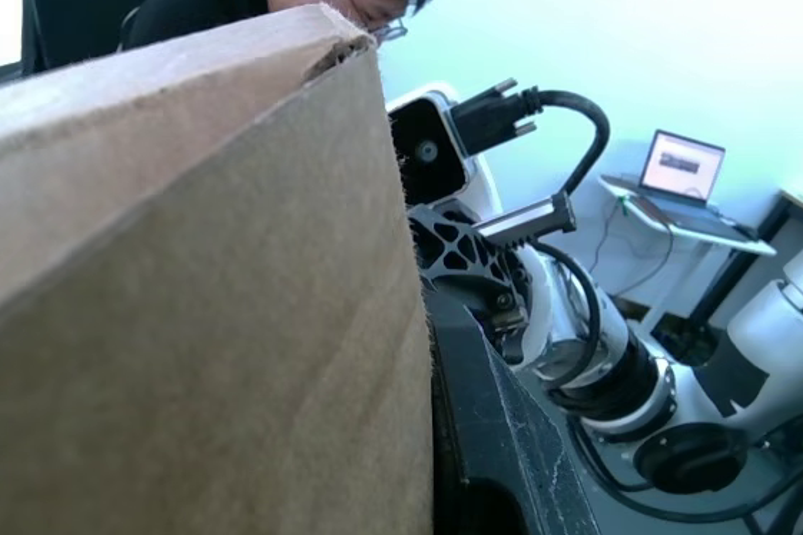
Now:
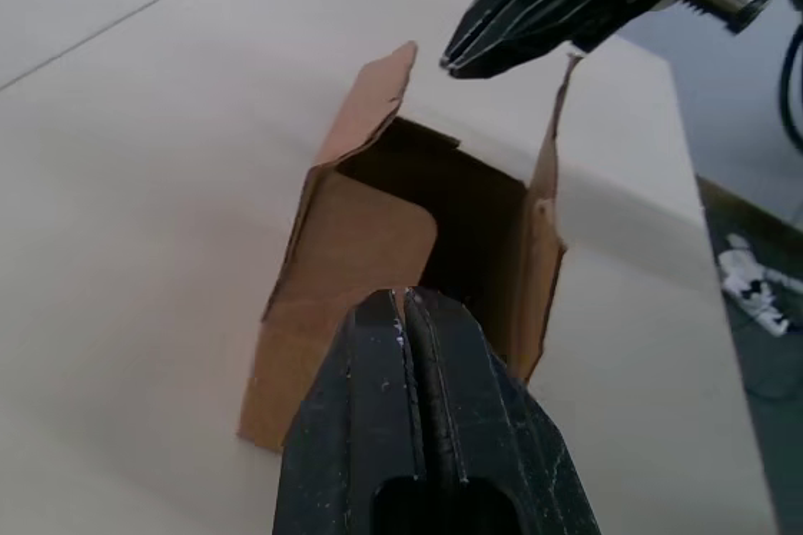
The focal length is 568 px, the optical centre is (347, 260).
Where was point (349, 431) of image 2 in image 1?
on the gripper
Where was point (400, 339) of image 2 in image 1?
on the gripper
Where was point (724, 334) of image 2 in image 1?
hidden
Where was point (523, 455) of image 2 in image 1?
on the gripper
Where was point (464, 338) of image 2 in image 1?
on the gripper
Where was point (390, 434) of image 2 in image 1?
on the gripper
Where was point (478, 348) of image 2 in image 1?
on the gripper
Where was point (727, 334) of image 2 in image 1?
hidden
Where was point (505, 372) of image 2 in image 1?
on the gripper
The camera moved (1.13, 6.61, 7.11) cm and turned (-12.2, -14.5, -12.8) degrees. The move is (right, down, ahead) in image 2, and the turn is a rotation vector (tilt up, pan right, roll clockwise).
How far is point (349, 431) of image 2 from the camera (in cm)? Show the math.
Match in image 1: it moves with the camera, so can't triangulate
Depth ≈ 6.2 cm
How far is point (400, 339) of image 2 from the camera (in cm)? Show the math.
Match in image 1: it moves with the camera, so can't triangulate
Depth ≈ 7.3 cm
